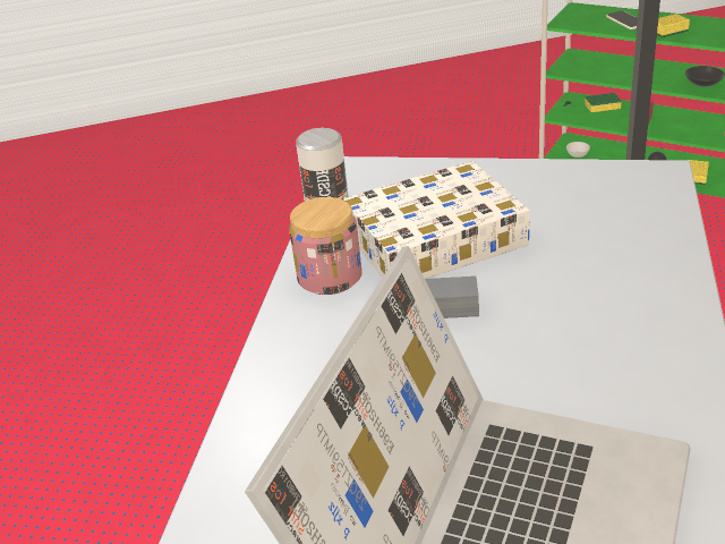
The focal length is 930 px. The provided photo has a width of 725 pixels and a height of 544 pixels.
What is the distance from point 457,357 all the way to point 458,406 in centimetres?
5.2

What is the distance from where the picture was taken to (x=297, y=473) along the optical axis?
0.737 m

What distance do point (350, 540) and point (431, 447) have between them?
162 millimetres

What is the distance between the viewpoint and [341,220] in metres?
1.177

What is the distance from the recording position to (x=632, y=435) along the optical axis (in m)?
0.956

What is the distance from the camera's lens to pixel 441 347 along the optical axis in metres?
0.961

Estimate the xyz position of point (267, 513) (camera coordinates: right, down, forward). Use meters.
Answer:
(-0.071, 0.182, 0.702)

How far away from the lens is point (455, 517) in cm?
89.1

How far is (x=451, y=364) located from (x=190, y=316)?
6.209ft

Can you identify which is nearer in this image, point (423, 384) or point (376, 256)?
point (423, 384)

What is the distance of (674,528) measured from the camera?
2.809 ft

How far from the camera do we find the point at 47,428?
242.9cm

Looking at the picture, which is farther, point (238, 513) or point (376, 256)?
point (376, 256)

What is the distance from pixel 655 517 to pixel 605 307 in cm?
34.0

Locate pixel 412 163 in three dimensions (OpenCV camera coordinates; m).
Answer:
(0.082, -0.175, 1.496)

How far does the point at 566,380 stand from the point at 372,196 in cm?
41.0

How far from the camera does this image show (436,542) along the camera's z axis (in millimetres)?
870

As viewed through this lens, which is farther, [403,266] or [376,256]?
[376,256]

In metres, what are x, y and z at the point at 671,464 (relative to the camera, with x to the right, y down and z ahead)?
(0.310, 0.193, 0.920)

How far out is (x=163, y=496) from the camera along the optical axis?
86.63 inches

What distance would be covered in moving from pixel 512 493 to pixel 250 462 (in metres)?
0.280
